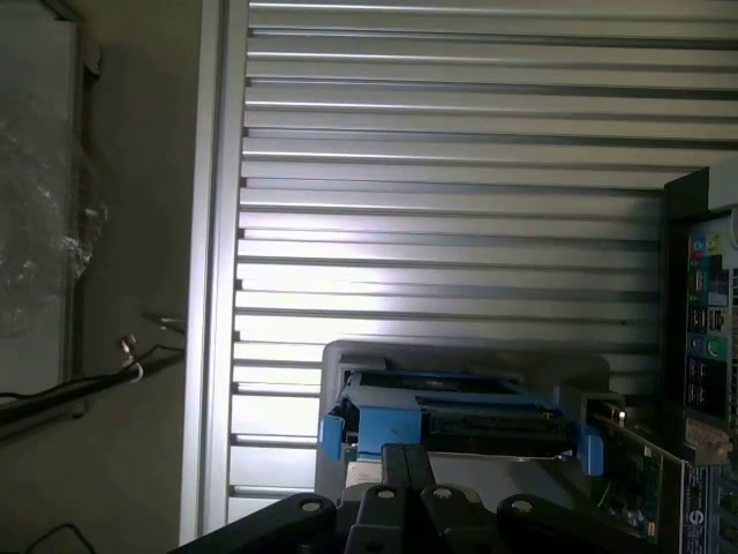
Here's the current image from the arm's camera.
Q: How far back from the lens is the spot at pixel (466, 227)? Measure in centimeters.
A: 34.7
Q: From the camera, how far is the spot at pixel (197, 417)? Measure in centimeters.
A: 34.7
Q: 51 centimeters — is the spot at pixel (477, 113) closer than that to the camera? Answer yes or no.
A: yes
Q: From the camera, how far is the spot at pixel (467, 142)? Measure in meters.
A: 0.349
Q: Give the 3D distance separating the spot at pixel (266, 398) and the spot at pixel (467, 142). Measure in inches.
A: 9.8
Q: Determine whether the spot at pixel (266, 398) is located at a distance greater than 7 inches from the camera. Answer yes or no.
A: yes
